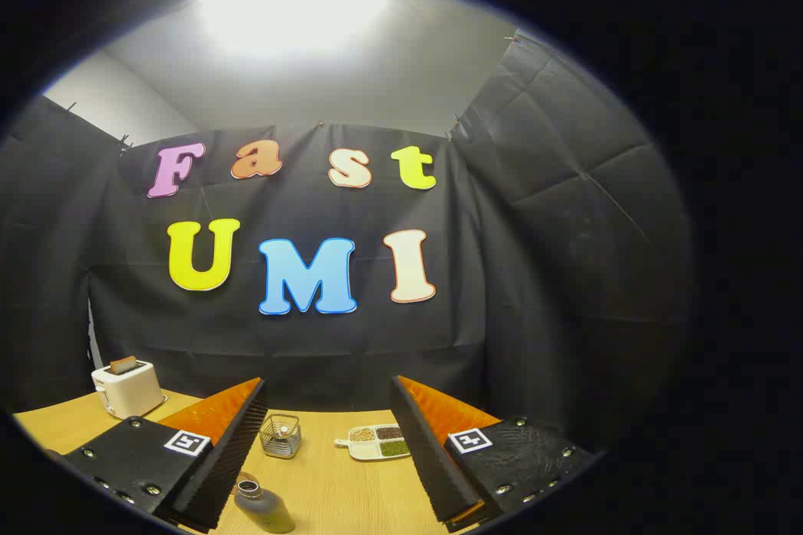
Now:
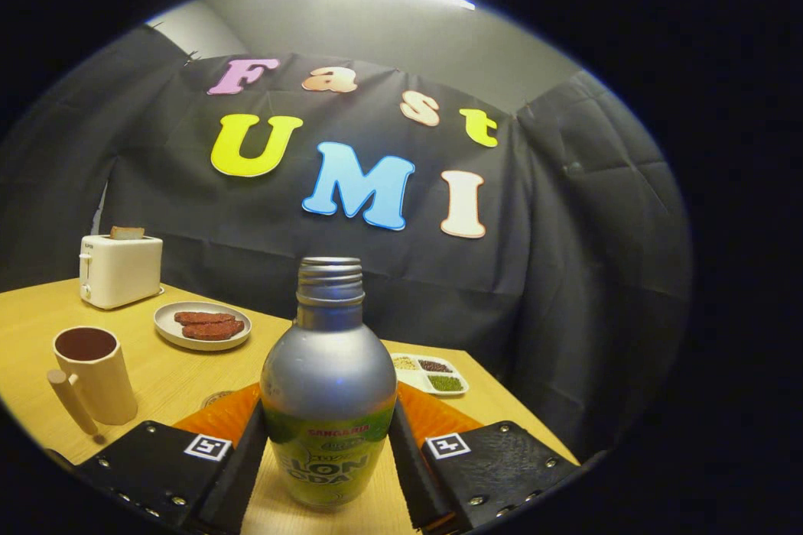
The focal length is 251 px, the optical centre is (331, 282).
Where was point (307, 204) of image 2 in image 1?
[263, 308]
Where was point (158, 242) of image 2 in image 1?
[150, 367]
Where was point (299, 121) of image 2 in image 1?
[236, 223]
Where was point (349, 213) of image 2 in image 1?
[302, 308]
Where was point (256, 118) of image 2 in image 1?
[197, 225]
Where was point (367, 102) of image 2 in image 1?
[296, 177]
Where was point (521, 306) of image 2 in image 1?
[485, 350]
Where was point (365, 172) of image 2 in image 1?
[307, 264]
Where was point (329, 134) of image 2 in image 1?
[267, 225]
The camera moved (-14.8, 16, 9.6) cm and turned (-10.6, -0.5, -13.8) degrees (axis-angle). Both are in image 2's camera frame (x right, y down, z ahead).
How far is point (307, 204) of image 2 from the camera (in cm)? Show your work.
Match in image 1: (263, 308)
Lens distortion: too large to triangulate
Depth by eye ≈ 73.2 cm
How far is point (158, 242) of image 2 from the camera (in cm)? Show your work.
Match in image 1: (150, 367)
Lens distortion: too large to triangulate
Depth by eye ≈ 53.0 cm
